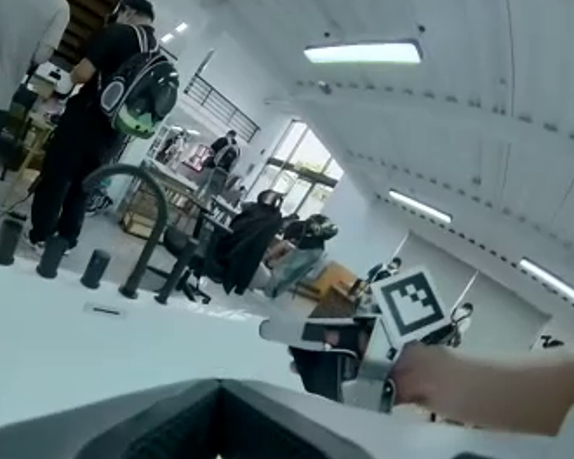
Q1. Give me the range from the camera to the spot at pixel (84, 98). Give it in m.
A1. 0.928

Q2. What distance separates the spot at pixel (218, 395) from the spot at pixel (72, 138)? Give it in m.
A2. 1.399

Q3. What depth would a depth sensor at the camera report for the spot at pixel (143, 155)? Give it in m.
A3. 2.408

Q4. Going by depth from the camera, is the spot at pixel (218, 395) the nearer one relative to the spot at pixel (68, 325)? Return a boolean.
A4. True

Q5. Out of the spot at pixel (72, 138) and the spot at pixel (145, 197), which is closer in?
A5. spot at pixel (72, 138)

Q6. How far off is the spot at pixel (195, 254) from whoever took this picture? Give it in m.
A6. 1.515

